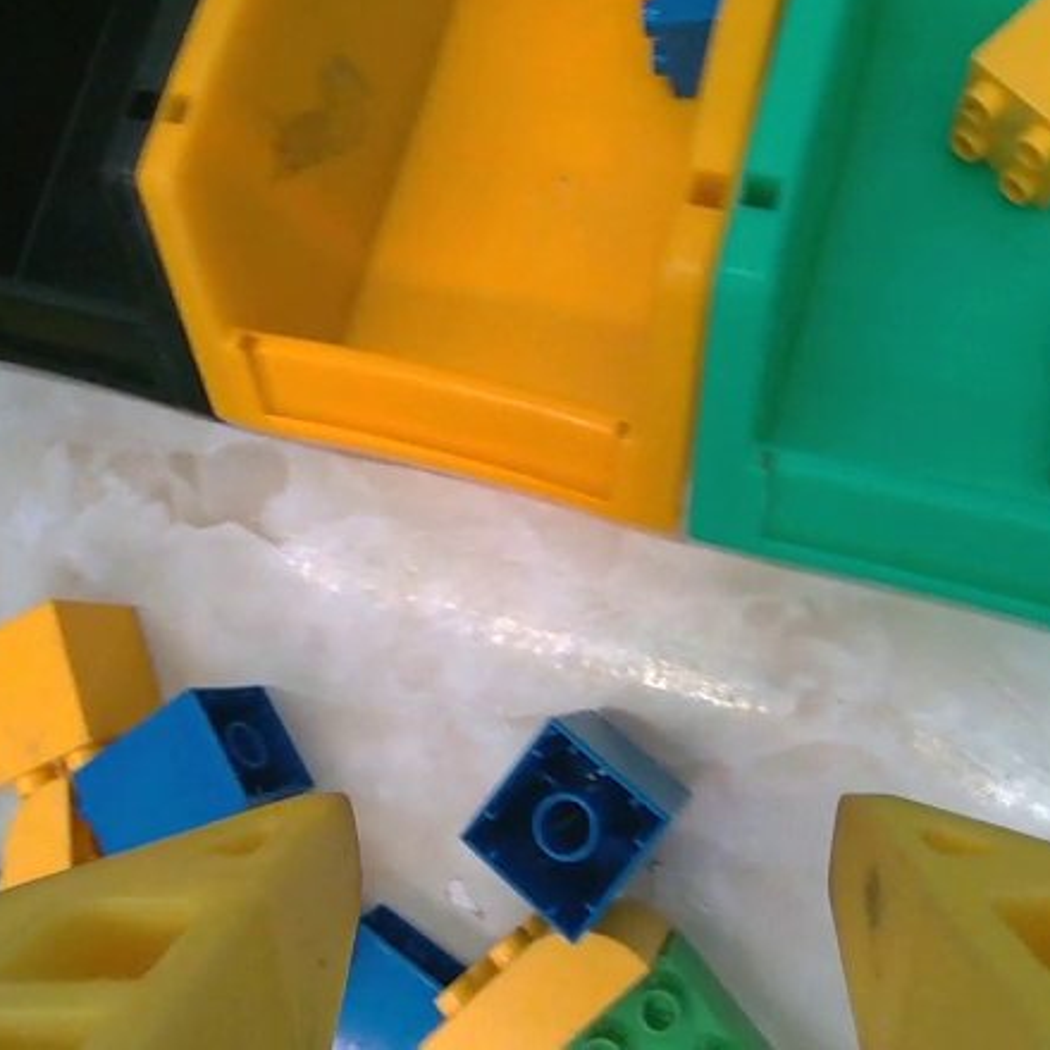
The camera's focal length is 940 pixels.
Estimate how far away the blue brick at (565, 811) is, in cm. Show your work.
Real size: about 3.1 cm
Edge pixels: (514, 770), (637, 868)
Apparent size = sqrt((637 - 514)^2 + (868 - 770)^2) = 157 px
Distance = focal length * real size / apparent size = 940 * 3.1 / 157 = 18.6 cm
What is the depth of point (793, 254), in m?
0.178
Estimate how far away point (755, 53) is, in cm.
16.9
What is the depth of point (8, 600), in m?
0.277
